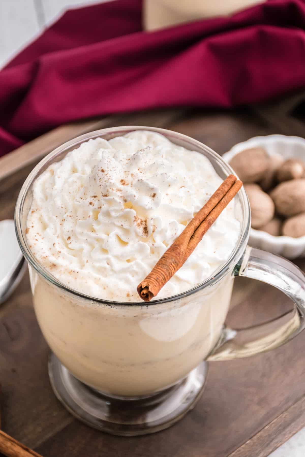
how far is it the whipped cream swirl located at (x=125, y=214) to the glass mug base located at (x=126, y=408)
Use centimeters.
I'd say 10.7 centimeters.
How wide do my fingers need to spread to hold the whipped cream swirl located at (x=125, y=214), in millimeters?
80 millimeters, roughly.
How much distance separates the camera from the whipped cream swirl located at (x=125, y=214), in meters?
Maybe 0.315 meters.
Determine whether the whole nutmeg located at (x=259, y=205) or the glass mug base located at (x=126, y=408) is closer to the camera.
The closer one is the glass mug base.
